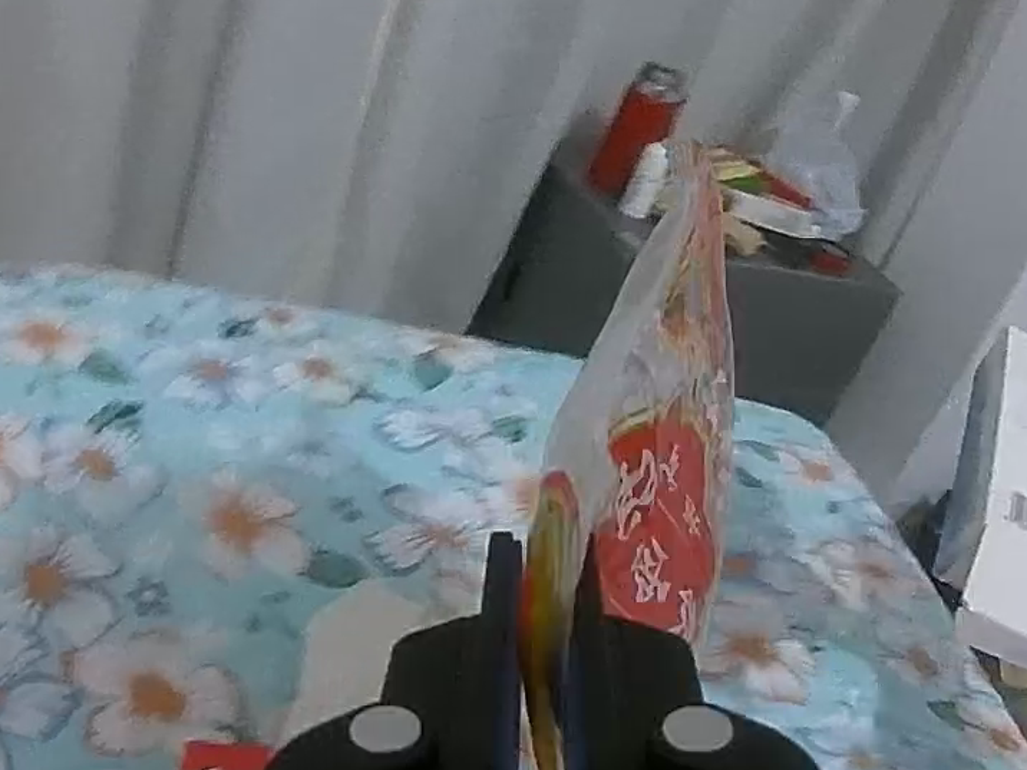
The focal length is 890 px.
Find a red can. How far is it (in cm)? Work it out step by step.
Location: (647, 115)
Edge pixels: (607, 197), (670, 66)
Span in the image = sqrt((670 - 607)**2 + (197 - 66)**2) = 145 px
Actual span ~ 20.5 cm
Depth = focal length * actual span / span in the image = 890 * 20.5 / 145 = 125.8 cm
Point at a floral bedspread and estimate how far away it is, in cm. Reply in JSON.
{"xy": [96, 496], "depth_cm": 34.9}
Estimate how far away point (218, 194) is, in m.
1.080
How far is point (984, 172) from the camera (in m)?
1.357
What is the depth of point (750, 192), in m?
1.290
